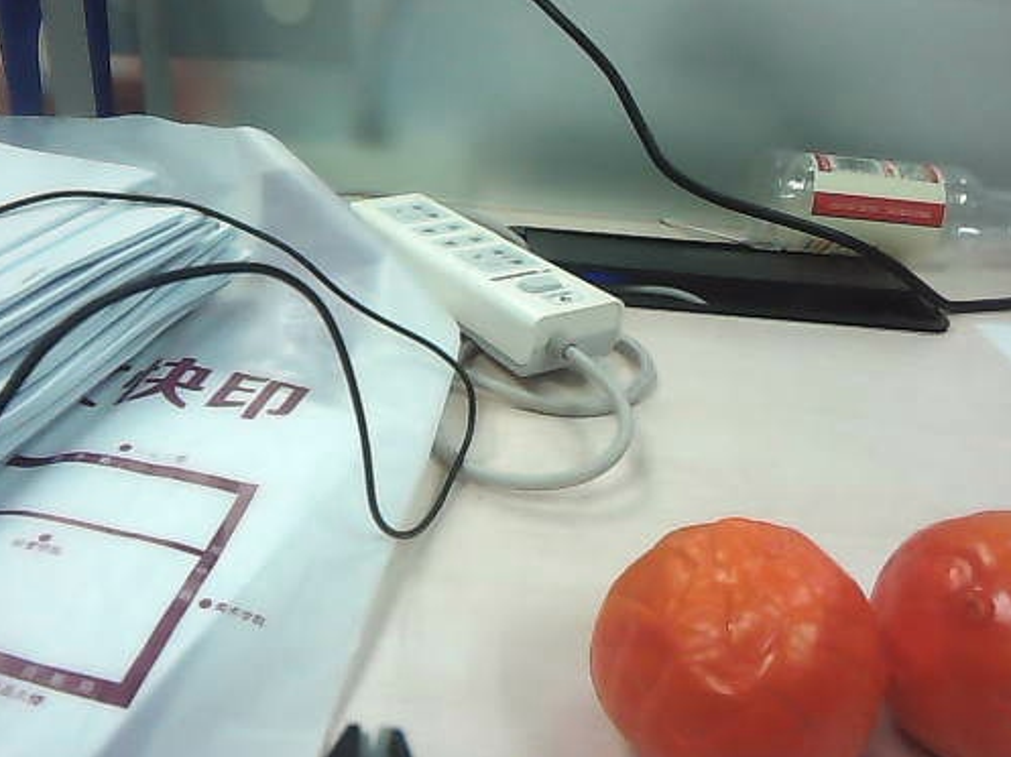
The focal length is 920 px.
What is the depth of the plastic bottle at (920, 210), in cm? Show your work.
Actual size ≈ 6.1 cm
Opposite edges: (916, 258), (925, 163)
Size in pixels = √((925 − 916)² + (258 − 163)²) = 95 px
Depth = focal length × actual size ÷ size in pixels = 920 × 6.1 ÷ 95 = 59.1 cm
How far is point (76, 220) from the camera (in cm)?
38.4
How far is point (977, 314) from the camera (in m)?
0.562
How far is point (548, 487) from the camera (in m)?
0.378
